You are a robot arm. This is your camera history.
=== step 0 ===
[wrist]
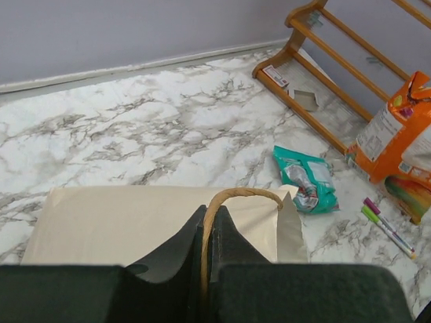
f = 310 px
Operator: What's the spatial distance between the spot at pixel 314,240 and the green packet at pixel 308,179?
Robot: about 11.7 cm
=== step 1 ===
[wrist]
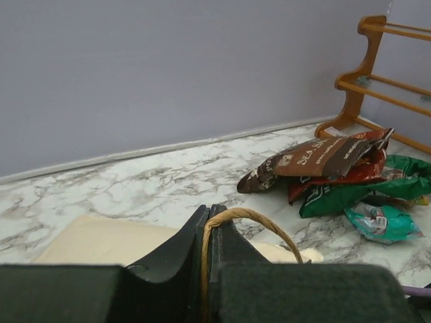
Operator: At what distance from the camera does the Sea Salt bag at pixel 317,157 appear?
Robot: about 53.0 cm
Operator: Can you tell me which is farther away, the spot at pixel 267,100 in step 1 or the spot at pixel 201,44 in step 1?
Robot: the spot at pixel 267,100 in step 1
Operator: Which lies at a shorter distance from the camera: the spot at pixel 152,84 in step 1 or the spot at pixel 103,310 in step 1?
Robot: the spot at pixel 103,310 in step 1
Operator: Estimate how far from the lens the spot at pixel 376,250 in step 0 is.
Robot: about 59.5 cm
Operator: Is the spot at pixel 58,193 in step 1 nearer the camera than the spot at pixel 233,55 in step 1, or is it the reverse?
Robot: the spot at pixel 58,193 in step 1
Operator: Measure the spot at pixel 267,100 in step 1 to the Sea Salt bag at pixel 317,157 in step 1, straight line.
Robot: about 38.3 cm
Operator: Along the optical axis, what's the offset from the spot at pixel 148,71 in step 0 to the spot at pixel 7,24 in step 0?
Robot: about -19.5 cm
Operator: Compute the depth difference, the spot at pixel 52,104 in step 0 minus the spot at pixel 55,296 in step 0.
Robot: about 55.1 cm
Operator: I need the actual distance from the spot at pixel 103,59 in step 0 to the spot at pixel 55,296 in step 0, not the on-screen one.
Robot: about 69.5 cm
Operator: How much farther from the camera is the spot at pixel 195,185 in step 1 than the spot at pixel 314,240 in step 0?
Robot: 9.8 cm
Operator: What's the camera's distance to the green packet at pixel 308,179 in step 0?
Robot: about 59.1 cm
